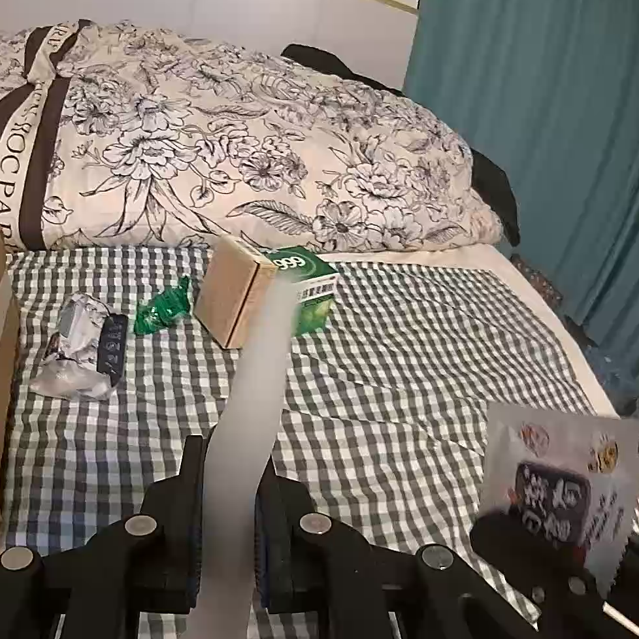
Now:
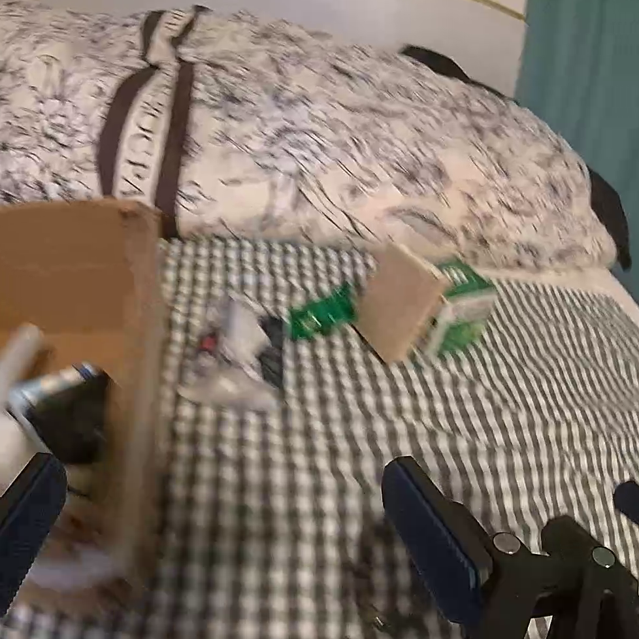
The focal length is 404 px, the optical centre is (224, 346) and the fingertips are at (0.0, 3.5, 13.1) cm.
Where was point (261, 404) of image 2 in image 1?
[101, 393]
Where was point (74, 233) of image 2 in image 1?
out of view
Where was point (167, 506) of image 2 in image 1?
[18, 486]
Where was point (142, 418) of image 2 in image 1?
out of view
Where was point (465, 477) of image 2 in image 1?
[298, 451]
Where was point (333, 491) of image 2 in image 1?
[161, 468]
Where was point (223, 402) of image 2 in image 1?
[68, 394]
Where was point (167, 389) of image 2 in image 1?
[22, 386]
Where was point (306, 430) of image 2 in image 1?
[141, 414]
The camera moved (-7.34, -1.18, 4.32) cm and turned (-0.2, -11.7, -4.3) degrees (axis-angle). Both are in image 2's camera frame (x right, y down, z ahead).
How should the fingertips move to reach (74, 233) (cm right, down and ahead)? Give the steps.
Match in image 1: out of view, so can't triangulate
Depth by eye ≈ 32.4 cm
Right of the camera ≈ -13.0 cm
Down from the camera ≈ -9.8 cm
Offset = (right, down, depth) - fingertips = (-13.0, -9.8, 32.4) - (0.0, 3.5, 13.1) = (-13.0, -13.3, 19.3) cm
Would closing now pinch that exact spot? no
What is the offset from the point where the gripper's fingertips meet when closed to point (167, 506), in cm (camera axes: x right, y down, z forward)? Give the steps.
Match in image 1: (18, 486)
Lens distortion: too large to triangulate
Depth by eye ≈ 26.8 cm
Right of the camera ≈ -4.0 cm
Down from the camera ≈ 11.4 cm
Offset = (right, down, depth) - fingertips = (-4.0, 11.4, 26.8) - (0.0, 3.5, 13.1) = (-4.0, 7.9, 13.7) cm
Would closing now pinch that exact spot? no
